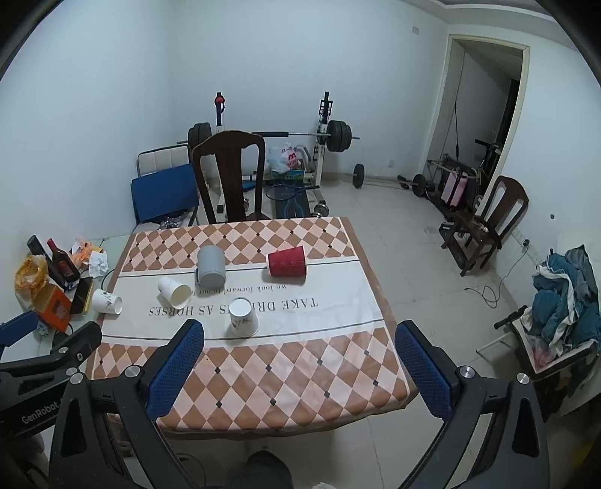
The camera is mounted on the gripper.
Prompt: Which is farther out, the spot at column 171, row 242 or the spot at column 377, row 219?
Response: It would be the spot at column 377, row 219.

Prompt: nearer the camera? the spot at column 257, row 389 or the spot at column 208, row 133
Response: Going with the spot at column 257, row 389.

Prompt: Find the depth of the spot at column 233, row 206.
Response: Approximately 4.3 ft.

